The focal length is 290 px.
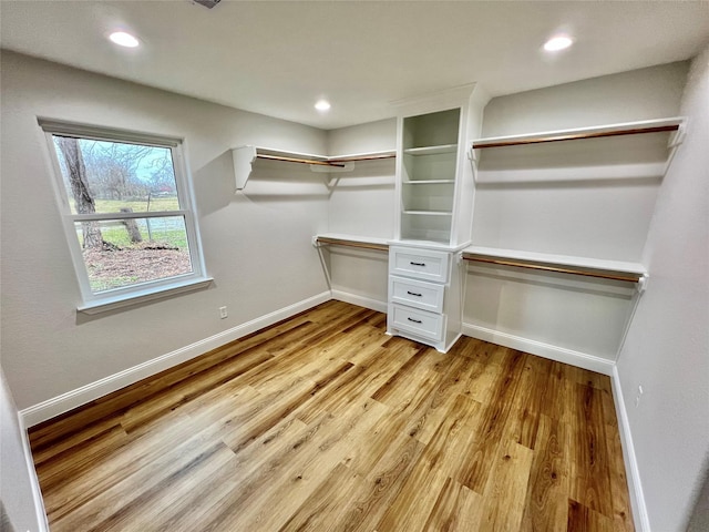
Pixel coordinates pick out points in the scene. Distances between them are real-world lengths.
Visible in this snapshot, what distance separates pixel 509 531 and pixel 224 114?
11.5 feet

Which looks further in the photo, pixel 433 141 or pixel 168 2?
pixel 433 141

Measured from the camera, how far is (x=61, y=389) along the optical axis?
202 centimetres

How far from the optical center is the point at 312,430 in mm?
1892

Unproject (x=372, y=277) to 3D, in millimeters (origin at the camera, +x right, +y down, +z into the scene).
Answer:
(239, 152, 3764)

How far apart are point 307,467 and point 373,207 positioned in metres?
2.71

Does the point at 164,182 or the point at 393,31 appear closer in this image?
the point at 393,31

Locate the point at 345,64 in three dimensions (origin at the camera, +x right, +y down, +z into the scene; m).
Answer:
(-0.06, -1.30, 1.86)

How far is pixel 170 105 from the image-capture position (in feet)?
7.55

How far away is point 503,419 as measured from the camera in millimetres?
1966

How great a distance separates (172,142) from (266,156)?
30.2 inches

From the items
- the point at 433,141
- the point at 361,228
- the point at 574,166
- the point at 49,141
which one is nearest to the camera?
the point at 49,141

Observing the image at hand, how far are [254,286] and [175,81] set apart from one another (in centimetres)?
190

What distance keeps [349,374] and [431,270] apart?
1196mm

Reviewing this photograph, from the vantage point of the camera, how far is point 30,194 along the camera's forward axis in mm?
1771

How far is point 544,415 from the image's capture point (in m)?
2.00

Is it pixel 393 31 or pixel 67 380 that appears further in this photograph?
pixel 67 380

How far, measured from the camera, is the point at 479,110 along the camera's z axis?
254cm

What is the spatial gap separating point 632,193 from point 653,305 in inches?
34.8

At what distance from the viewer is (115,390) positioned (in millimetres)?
2260

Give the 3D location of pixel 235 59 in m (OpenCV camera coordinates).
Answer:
(-0.73, -1.27, 1.77)

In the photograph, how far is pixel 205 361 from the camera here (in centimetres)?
266

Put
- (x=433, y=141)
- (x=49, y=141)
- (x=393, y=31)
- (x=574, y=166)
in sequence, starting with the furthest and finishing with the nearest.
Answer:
(x=433, y=141) > (x=574, y=166) > (x=49, y=141) > (x=393, y=31)
